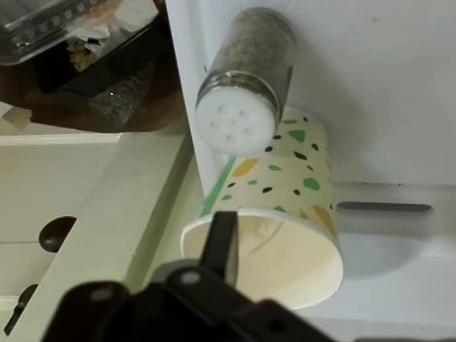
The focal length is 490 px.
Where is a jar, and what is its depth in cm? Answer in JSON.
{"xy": [246, 83], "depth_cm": 22.8}
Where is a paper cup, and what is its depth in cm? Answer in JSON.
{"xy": [273, 186], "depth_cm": 26.0}
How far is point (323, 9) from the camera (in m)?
0.28
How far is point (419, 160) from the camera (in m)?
0.35
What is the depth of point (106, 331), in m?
0.10
